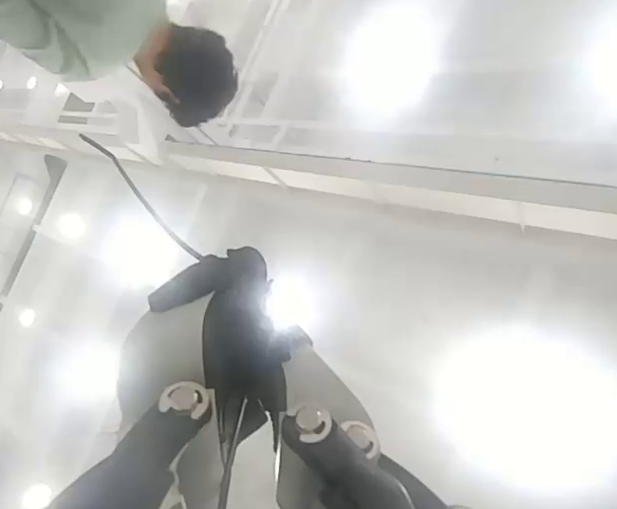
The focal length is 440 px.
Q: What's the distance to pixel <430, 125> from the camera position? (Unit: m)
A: approximately 4.77 metres
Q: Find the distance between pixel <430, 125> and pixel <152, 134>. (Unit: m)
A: approximately 3.58 metres
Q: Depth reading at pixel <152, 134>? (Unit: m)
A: approximately 6.02 metres
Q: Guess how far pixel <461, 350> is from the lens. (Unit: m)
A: approximately 4.77 metres
